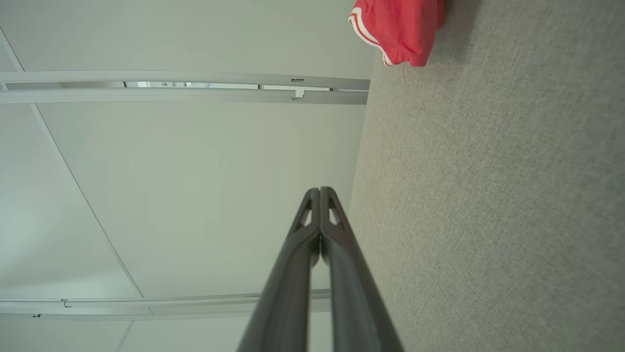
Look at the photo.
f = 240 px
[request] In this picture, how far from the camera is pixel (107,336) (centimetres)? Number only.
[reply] 109.6
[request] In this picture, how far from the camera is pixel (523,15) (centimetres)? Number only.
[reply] 13.2
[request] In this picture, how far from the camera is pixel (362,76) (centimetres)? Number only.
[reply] 71.0
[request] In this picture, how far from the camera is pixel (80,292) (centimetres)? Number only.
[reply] 109.0
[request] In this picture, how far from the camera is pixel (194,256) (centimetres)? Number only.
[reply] 100.8
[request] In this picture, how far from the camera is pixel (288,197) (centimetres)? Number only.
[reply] 90.9
